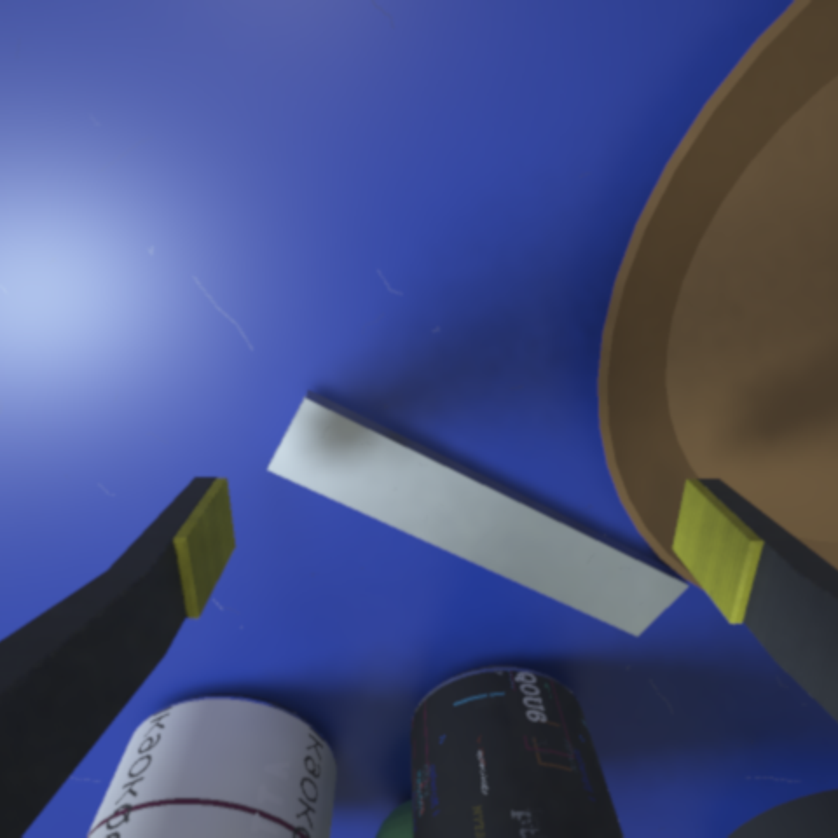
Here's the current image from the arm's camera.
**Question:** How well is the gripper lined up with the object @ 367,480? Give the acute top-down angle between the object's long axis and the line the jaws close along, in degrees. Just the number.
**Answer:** 30

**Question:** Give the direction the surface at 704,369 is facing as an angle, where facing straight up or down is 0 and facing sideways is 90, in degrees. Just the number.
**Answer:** 0

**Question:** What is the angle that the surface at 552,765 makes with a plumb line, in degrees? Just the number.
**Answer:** 0

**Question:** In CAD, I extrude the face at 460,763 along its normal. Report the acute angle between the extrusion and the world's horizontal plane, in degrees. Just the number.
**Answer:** 0

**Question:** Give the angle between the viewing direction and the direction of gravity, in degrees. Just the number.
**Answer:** 26

